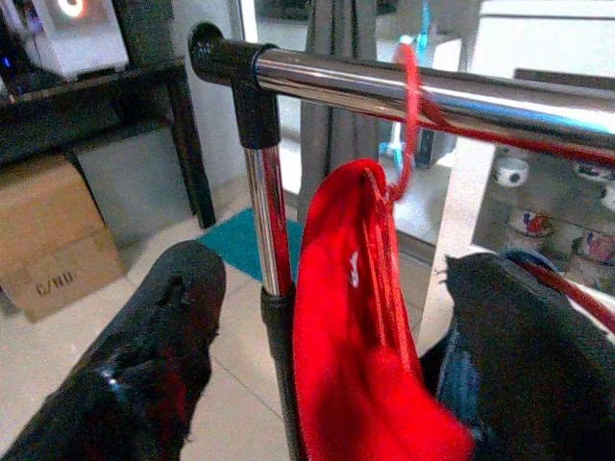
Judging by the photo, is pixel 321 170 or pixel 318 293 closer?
pixel 318 293

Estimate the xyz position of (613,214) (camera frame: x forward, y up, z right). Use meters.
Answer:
(0.606, 0.017, 0.479)

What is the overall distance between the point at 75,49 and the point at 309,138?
680 mm

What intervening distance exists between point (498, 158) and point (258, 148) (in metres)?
0.51

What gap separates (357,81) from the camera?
0.16m

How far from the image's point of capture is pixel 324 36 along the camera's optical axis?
967 mm

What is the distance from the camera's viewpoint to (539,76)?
0.50 meters

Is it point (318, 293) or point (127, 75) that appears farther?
point (127, 75)

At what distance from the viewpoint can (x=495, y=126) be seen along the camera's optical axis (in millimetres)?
131

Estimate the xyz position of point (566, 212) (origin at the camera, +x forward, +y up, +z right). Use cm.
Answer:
(64.2, 2.1, 43.0)

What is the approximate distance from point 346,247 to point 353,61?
150 mm

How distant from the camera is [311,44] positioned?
101.1 cm

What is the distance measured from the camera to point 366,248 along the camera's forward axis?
29.2cm

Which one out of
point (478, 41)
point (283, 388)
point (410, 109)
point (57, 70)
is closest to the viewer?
point (410, 109)

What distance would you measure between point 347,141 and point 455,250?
1.579ft

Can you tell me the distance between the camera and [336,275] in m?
0.27

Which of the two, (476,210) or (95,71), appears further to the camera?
(95,71)

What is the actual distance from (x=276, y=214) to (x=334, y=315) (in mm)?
78

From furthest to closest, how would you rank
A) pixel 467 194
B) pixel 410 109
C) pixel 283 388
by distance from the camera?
pixel 467 194, pixel 283 388, pixel 410 109

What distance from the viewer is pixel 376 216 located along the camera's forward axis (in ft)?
0.96

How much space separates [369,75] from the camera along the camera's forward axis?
0.16m

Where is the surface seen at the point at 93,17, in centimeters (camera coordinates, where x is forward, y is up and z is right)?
(104.4, 56.4, -58.2)

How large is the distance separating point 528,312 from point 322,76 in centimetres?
13.6
